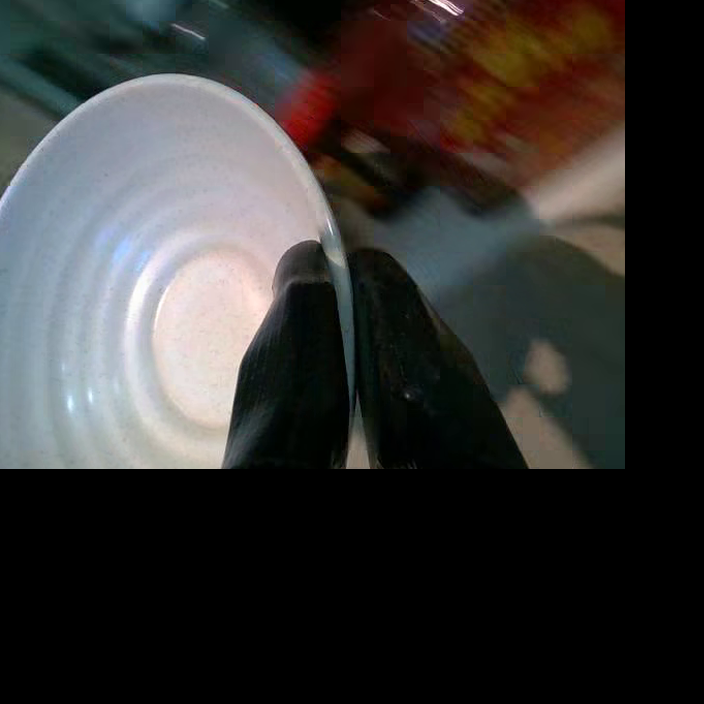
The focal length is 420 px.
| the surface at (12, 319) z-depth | 16.2 cm |
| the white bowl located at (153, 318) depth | 16.1 cm |
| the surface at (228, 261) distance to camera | 14.7 cm |
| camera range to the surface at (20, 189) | 15.5 cm |
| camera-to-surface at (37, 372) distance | 16.1 cm |
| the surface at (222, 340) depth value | 13.9 cm |
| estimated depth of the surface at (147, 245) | 16.6 cm |
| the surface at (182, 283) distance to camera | 15.8 cm |
